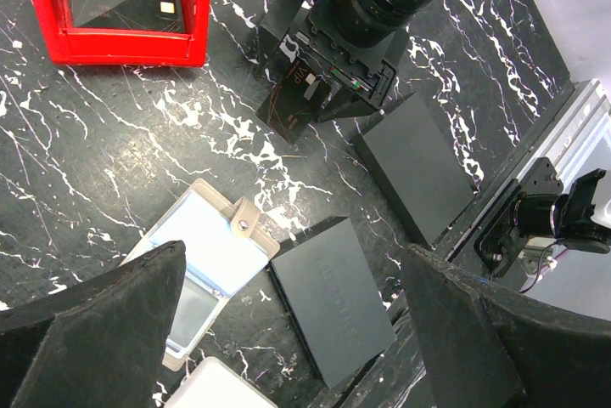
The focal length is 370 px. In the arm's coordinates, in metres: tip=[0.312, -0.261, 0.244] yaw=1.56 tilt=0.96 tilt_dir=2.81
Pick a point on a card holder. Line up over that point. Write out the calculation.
Card holder: at (232, 250)
Where the gripper would land: (202, 229)
Gap right in the image ~ 0.028 m
Gap up in the image ~ -0.020 m
Image right, in the arm's axes = (cos(yaw), sin(yaw)) = (cos(1.56), sin(1.56)) = (0.011, 1.000)
Image up, in the arm's axes = (-sin(yaw), cos(yaw)) = (-1.000, 0.011)
Move = gap right * image right + gap up * image up = 0.028 * (0.011, 1.000) + (-0.020) * (-1.000, 0.011) = (0.020, 0.028) m
Target = tip + move = (0.312, -0.261) + (0.020, 0.028) = (0.332, -0.233) m
Distance to move = sqrt(0.020**2 + 0.028**2) = 0.034 m
Lined up already (within 0.02 m)? 0.034 >= 0.02, so no
